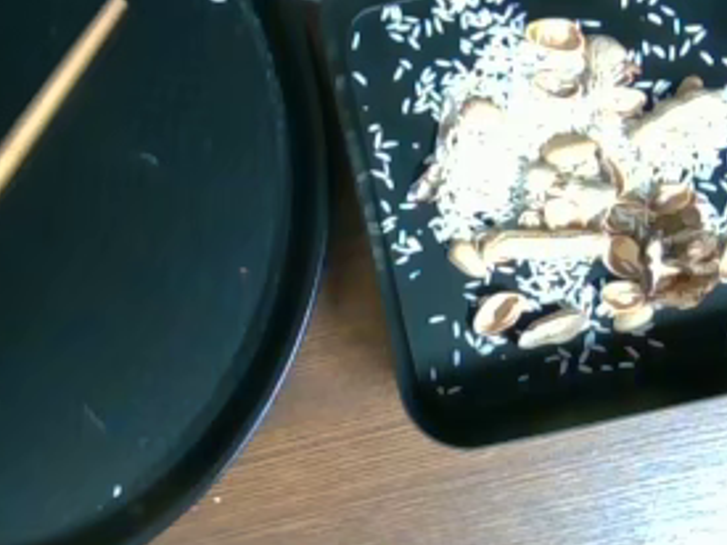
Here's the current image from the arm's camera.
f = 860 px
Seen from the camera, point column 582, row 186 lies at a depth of 35 cm.
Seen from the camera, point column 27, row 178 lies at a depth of 35 cm.
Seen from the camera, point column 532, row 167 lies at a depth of 35 cm.
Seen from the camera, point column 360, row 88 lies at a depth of 35 cm.
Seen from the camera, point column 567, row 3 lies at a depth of 36 cm.
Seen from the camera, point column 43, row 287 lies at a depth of 35 cm.
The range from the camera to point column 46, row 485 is 35 cm.
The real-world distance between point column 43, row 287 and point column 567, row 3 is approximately 25 cm.
